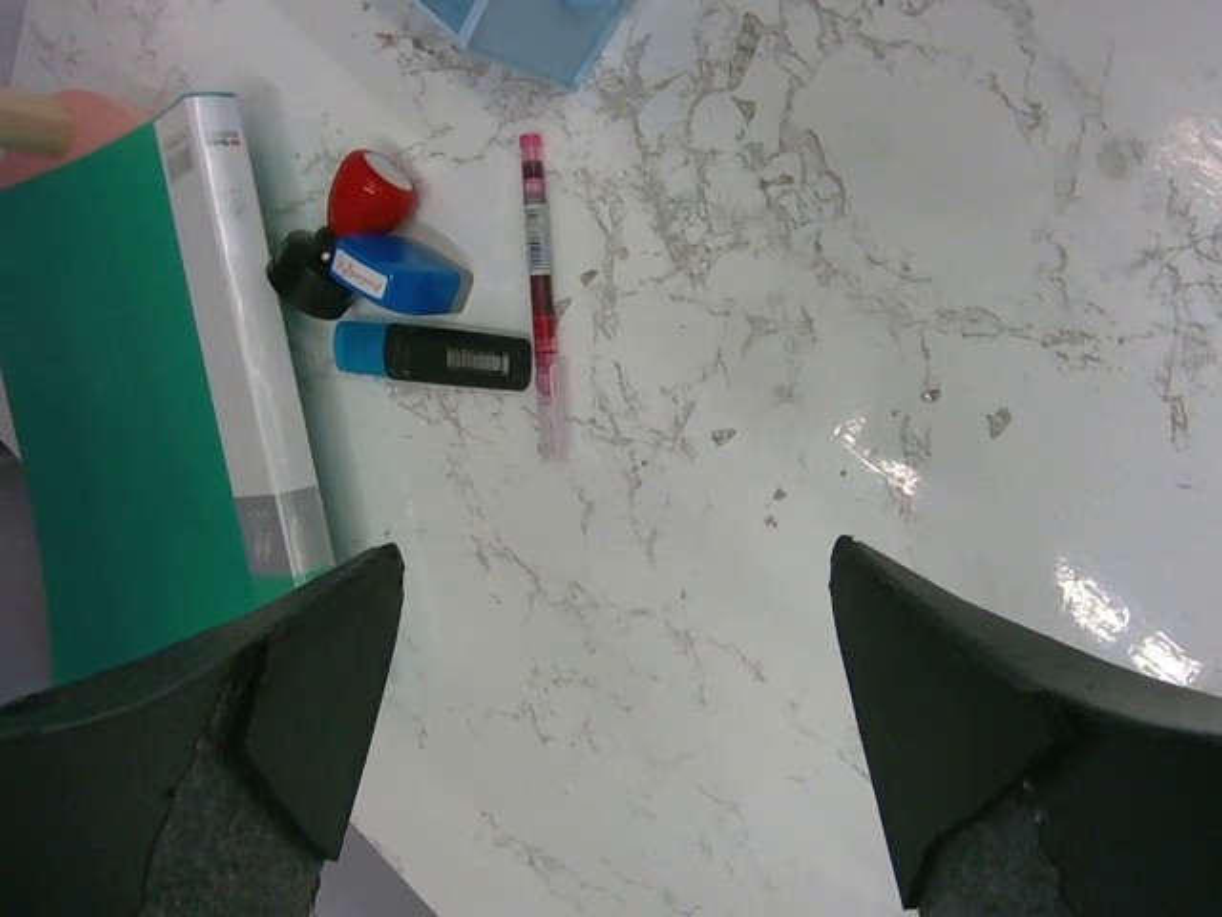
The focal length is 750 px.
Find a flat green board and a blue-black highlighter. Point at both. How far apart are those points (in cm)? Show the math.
Flat green board: pixel (115, 383), depth ≈ 41.5 cm
Blue-black highlighter: pixel (432, 356), depth ≈ 34.9 cm
Gap in the image plane ≈ 19.5 cm
Depth gap = 41.5 − 34.9 = 6.6 cm
Total distance = √(gap in the image plane² + depth gap²) = √(19.5² + 6.6²) = 20.6 cm
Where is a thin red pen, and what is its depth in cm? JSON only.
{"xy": [539, 268], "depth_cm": 32.4}
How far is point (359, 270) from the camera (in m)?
0.31
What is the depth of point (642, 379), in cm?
32.4
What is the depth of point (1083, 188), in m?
0.25
